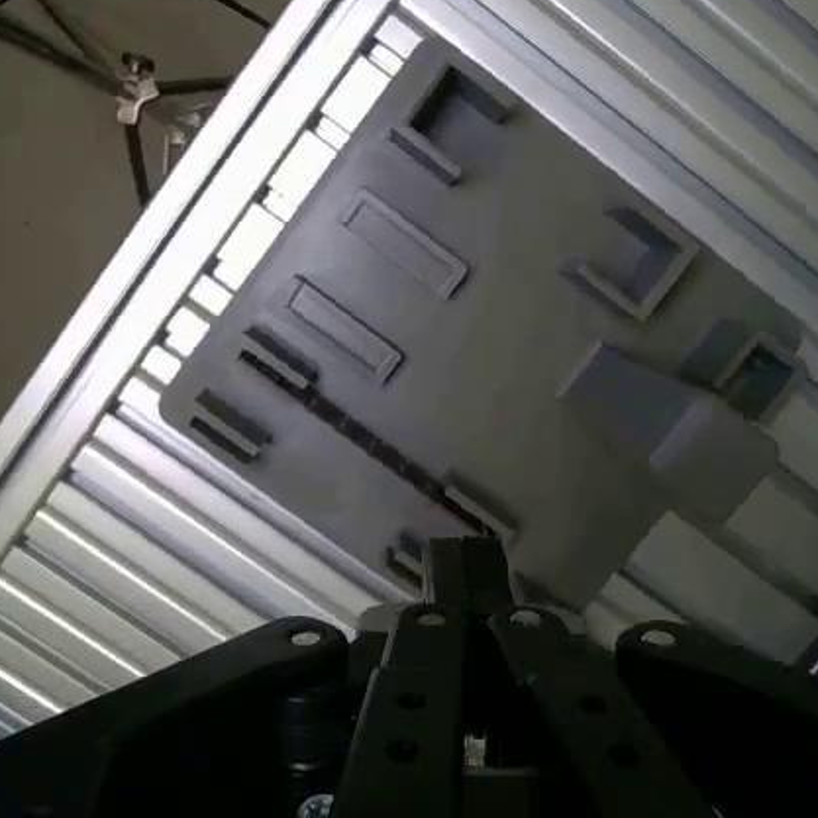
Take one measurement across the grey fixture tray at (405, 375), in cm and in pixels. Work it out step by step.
Real size ≈ 19.8 cm
Opposite edges: (370, 562), (638, 197)
Size in pixels = √((638 − 370)² + (562 − 197)²) = 453 px
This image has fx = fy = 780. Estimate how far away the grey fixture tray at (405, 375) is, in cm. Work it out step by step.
Distance from the camera = focal length × real size / size in pixels = 780 × 19.8 / 453 = 34.1 cm
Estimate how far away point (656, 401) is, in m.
0.245
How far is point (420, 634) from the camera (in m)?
0.116
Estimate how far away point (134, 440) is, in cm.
35.8
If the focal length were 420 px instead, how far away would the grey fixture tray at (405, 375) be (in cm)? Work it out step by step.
Distance from the camera = focal length × real size / size in pixels = 420 × 19.8 / 453 = 18.4 cm
